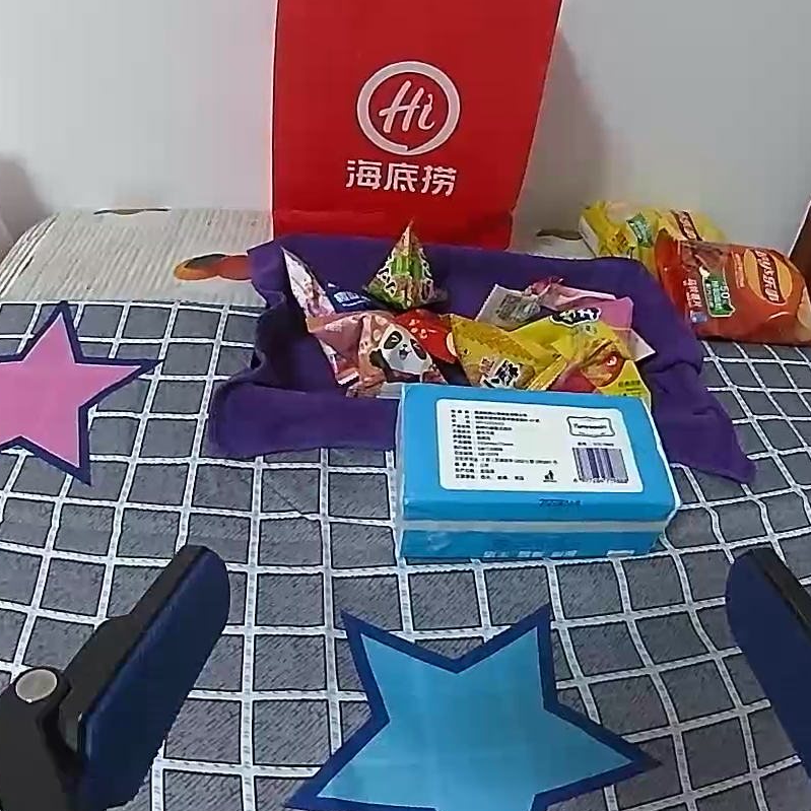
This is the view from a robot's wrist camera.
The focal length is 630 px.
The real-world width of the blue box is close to 9.7 cm.
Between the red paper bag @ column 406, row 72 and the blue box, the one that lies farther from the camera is the red paper bag.
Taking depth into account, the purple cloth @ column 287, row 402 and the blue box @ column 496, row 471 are 13.8 cm apart.
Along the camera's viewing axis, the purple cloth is 37.2 cm out.
